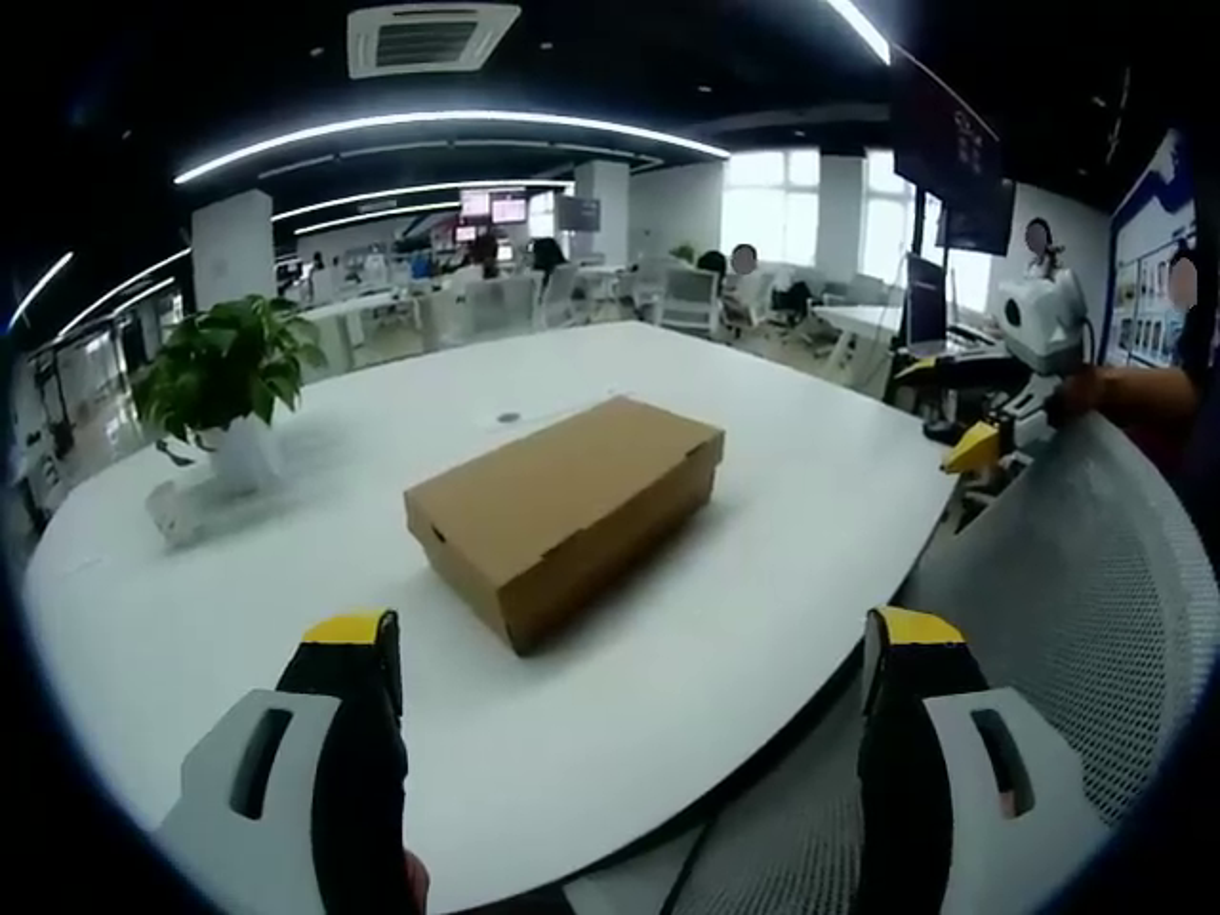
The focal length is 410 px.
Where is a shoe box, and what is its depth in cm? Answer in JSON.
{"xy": [567, 511], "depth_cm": 31.0}
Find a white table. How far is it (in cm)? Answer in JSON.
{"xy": [801, 477], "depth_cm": 51.7}
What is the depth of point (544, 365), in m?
0.94
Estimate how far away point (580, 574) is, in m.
0.31
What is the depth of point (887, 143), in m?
3.18
